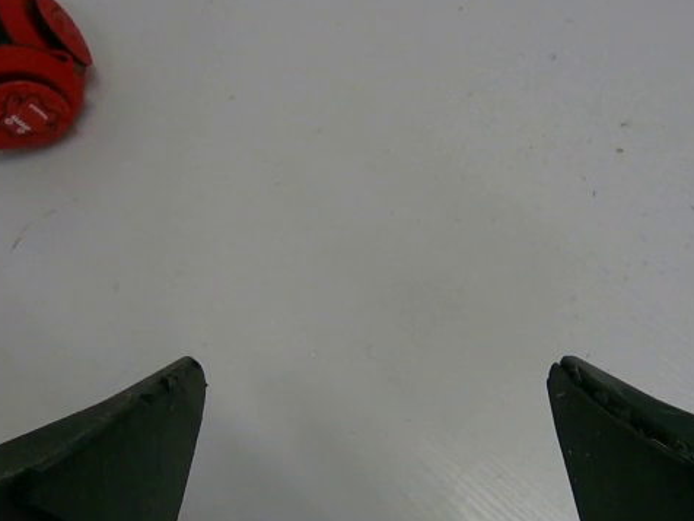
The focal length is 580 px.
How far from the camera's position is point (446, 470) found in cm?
35.2

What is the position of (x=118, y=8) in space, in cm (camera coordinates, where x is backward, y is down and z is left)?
(-57.4, -24.4, 22.1)

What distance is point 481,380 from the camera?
1.230 ft

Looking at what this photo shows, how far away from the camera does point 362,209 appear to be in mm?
443

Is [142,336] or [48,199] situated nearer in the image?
[142,336]

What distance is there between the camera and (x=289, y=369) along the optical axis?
392mm

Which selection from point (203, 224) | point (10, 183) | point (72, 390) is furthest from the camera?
point (10, 183)

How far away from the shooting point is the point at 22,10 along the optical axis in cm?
46.5

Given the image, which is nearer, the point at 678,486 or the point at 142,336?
the point at 678,486

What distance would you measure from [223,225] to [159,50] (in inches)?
8.06

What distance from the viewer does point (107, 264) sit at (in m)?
0.445

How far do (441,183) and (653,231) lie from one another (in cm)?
16.2

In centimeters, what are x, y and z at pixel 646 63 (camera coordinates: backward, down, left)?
(-47.8, -16.8, -25.5)

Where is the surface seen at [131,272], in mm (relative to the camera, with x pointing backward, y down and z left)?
(-440, 9, 162)

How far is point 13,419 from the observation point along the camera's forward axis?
1.307ft

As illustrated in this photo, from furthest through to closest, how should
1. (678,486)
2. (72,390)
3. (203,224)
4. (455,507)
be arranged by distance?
(203,224) > (72,390) > (455,507) > (678,486)

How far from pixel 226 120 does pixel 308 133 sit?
0.073 meters

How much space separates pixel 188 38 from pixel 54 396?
33.5 cm

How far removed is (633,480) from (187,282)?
1.231 feet

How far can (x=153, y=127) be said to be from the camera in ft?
1.645

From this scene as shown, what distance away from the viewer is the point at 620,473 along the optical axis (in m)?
0.102

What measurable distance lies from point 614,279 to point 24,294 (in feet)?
1.425
